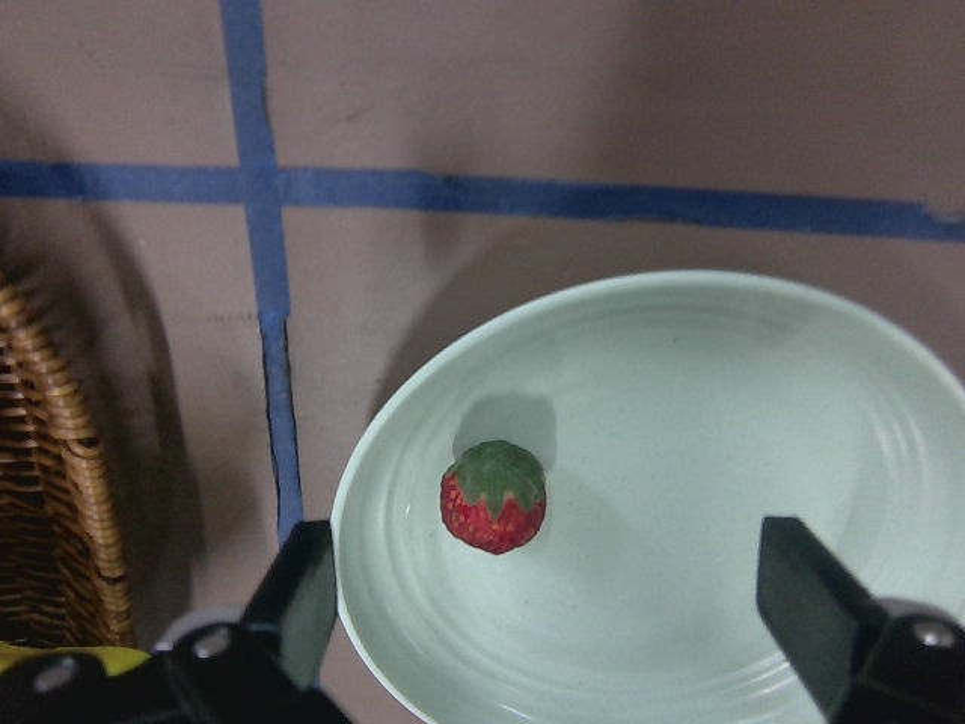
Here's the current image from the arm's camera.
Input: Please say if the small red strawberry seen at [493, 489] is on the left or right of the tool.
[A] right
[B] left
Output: [B] left
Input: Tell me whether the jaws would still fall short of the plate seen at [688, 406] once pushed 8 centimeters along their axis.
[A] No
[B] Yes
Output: [A] No
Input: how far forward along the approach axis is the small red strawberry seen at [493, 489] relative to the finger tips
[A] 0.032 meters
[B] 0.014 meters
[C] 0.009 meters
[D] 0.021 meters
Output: [A] 0.032 meters
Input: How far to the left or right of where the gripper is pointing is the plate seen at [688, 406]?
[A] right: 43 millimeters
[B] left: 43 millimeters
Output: [A] right: 43 millimeters
